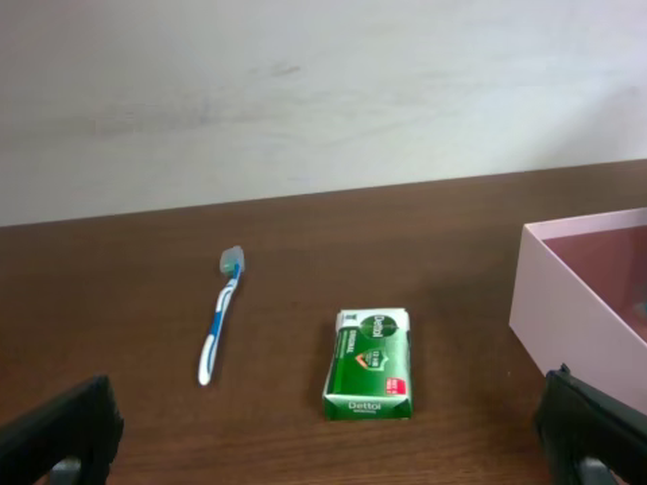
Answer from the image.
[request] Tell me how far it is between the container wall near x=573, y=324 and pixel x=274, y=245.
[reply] 32.6 cm
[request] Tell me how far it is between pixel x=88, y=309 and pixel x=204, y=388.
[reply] 18.5 cm
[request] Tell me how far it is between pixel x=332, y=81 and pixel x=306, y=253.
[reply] 22.9 cm
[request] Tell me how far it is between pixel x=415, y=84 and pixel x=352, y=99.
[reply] 8.2 cm
